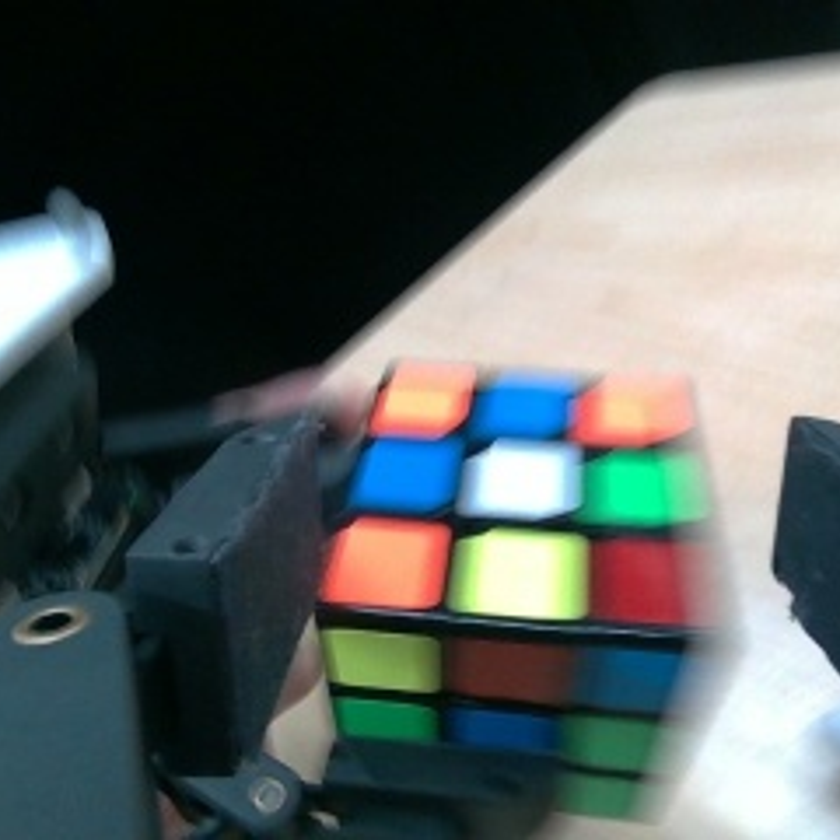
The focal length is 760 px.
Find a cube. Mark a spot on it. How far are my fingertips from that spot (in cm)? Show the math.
Where the fingertips would meet: pixel (548, 464), depth ≈ 11.2 cm
Cube: pixel (512, 621), depth ≈ 10.4 cm
Ahead = object depth - fingertip depth = 10.4 - 11.2 = -0.8 cm
Right of the fingertips ≈ -0.5 cm
Down from the fingertips ≈ 2.1 cm
Straight-line distance = sqrt(ahead^2 + right^2 + down^2) = sqrt((-0.8)^2 + (-0.5)^2 + 2.1^2) = 2.3 cm
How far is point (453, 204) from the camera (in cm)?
117.7
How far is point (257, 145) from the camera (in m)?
0.967
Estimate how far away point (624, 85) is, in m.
1.389
